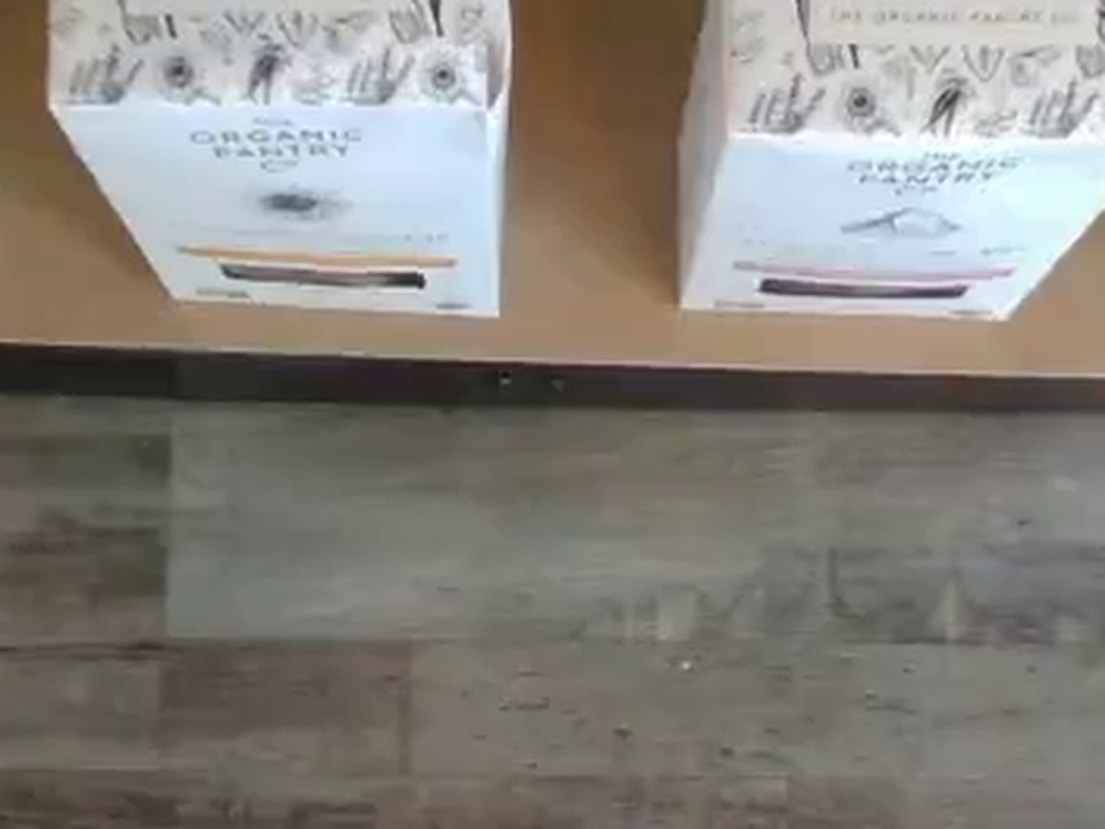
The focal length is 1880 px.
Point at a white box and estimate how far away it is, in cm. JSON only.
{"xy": [277, 67], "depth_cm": 51.0}
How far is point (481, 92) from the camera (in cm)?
51.1
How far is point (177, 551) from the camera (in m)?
0.75
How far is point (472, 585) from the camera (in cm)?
75.1
